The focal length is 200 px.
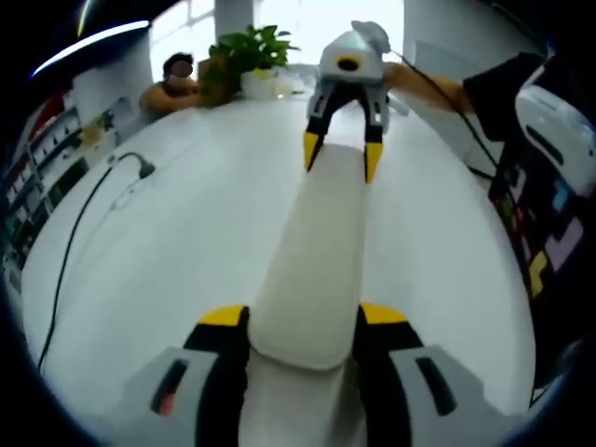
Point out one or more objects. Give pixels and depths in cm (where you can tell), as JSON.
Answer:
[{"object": "seated person", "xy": [176, 84], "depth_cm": 75.4}, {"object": "plug", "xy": [144, 168], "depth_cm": 25.3}, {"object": "potted plant", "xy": [251, 51]}, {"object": "white table", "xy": [168, 270], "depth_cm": 13.9}]

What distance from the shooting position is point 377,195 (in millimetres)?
208

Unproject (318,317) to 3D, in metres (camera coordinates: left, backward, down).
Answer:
(-0.008, -0.093, 0.050)

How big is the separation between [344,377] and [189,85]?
4.252 feet

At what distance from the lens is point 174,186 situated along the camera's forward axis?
231 mm

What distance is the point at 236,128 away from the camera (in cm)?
38.8

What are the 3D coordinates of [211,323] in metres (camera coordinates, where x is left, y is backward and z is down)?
(0.045, -0.078, 0.050)

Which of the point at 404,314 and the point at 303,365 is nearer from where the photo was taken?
the point at 303,365

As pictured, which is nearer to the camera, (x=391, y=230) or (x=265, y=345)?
(x=265, y=345)

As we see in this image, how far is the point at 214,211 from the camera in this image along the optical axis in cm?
19.1

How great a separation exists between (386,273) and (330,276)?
0.058 meters

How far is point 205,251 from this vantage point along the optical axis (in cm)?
15.5

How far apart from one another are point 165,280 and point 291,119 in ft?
1.378

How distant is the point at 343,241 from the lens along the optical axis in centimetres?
12.8

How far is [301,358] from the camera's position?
0.255ft

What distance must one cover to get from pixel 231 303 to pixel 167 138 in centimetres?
52.8

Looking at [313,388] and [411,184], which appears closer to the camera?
[313,388]

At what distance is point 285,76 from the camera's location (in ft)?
2.215
